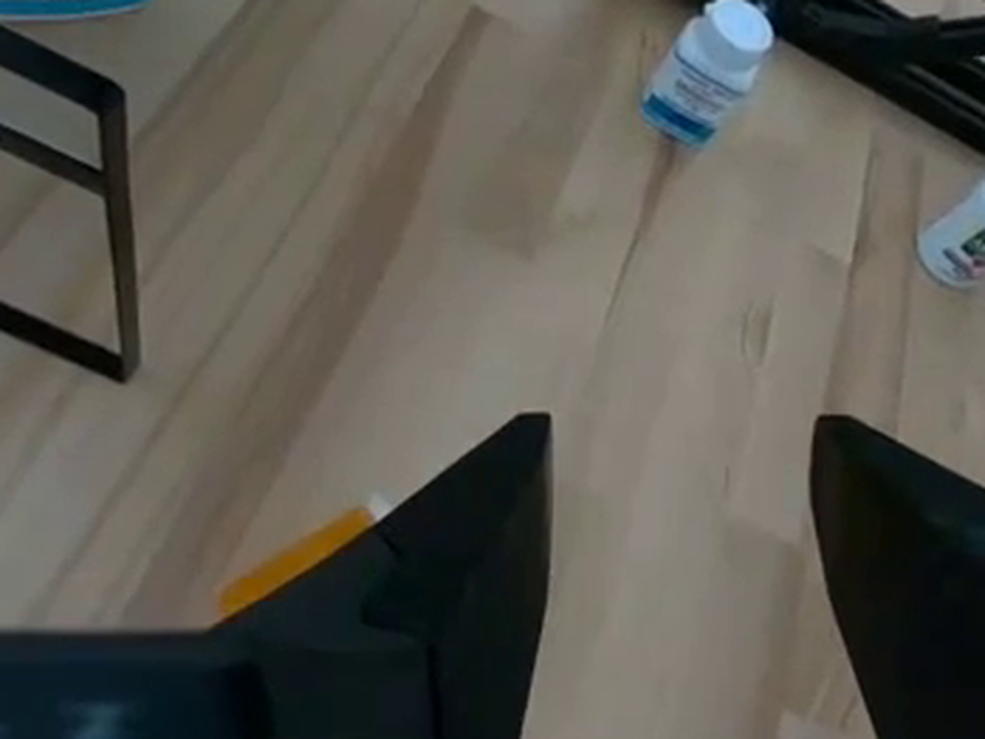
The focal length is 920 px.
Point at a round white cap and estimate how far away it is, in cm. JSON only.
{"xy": [738, 32], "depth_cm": 50.1}
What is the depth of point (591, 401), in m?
0.459
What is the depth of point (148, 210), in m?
0.412
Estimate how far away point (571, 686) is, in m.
0.393
